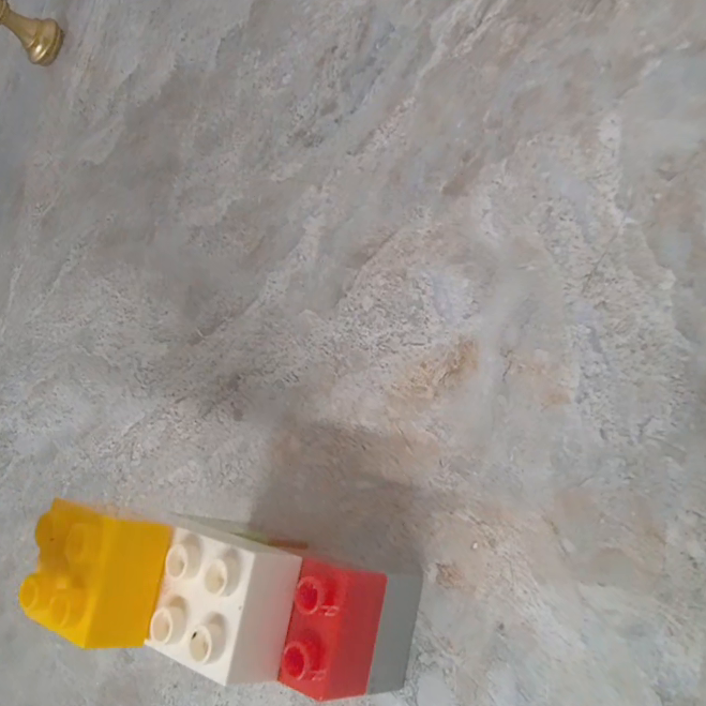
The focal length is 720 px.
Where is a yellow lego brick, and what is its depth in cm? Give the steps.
Pixel: (91, 592)
Opposite edges: (39, 564), (156, 594)
Span in pixels = sqrt((156 - 39)**2 + (594 - 564)**2) = 121 px
Physical span ~ 3.6 cm
Distance from the camera = focal length * physical span / span in pixels = 720 * 3.6 / 121 = 21.4 cm
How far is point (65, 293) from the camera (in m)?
0.393
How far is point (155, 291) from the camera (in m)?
0.345
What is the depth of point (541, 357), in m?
0.218
